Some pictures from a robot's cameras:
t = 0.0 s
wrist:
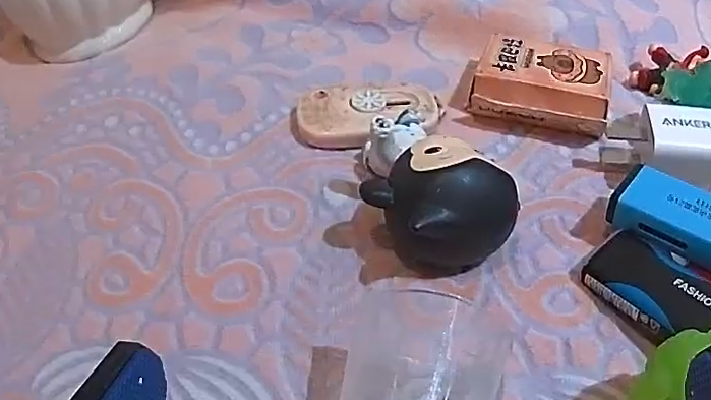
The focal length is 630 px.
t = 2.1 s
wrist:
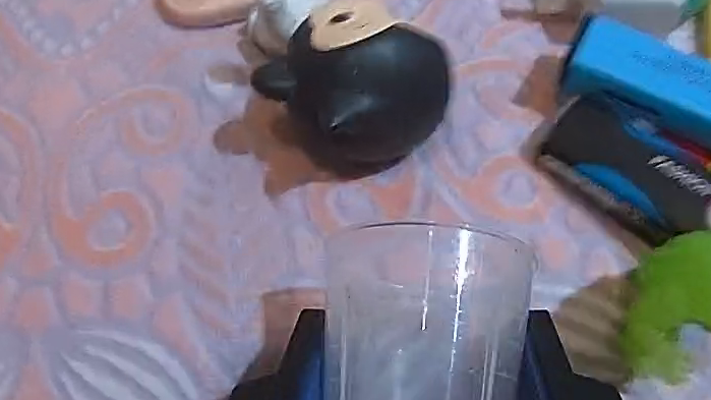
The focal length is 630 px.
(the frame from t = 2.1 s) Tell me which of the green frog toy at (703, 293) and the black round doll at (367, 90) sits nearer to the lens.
The green frog toy.
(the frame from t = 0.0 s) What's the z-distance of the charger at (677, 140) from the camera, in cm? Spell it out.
Twenty centimetres.
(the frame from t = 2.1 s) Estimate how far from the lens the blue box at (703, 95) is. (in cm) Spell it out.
Fifteen centimetres.
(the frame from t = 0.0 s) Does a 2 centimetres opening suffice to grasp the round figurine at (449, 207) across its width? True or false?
False.
